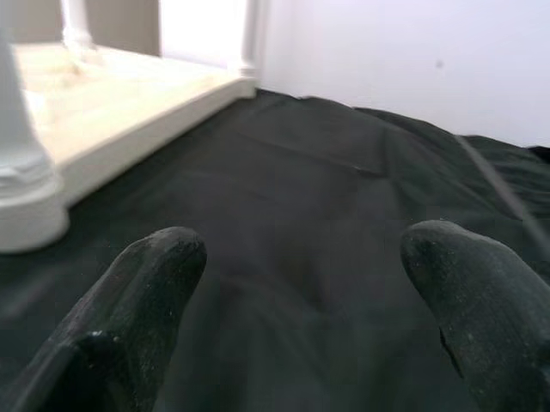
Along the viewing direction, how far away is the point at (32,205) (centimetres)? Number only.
18.4
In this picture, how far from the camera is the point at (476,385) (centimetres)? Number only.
6.9
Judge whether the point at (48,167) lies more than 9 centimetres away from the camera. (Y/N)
Y
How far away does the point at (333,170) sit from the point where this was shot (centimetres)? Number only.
35.1
